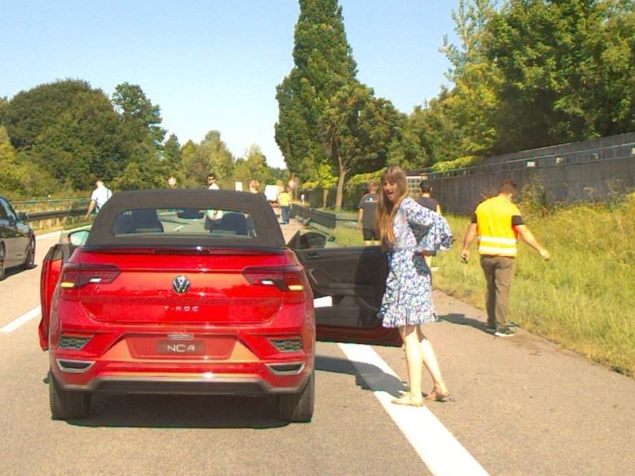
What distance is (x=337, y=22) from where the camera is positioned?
64602 millimetres

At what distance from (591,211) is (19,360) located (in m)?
16.5

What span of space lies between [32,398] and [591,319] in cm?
669

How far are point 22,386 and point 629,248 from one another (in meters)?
13.9

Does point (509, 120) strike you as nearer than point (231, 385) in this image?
No

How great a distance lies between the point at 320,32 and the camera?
63695 mm

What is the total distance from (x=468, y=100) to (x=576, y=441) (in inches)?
1341

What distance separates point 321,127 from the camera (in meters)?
56.3

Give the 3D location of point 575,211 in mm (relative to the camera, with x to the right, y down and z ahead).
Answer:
(5594, -559, 24379)

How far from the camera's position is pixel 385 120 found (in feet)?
175

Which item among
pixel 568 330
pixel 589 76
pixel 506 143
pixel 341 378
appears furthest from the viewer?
pixel 506 143

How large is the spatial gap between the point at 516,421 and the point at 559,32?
2321 cm

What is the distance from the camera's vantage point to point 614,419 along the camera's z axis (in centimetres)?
789

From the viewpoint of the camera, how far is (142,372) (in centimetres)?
669

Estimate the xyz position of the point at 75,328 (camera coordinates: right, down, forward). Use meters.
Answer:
(-1.50, 0.54, 6.73)

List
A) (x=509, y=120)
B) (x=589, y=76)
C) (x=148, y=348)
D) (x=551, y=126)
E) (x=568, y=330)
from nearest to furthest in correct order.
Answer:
(x=148, y=348)
(x=568, y=330)
(x=589, y=76)
(x=551, y=126)
(x=509, y=120)

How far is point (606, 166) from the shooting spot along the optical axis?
2518 centimetres

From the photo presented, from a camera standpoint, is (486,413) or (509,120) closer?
(486,413)

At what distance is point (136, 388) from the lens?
6.81m

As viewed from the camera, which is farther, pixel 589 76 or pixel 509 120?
pixel 509 120

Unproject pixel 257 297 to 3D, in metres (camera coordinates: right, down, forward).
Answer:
(-0.37, 0.36, 6.86)

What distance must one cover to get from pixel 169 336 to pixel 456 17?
38835mm

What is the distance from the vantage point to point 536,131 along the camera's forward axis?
111 feet
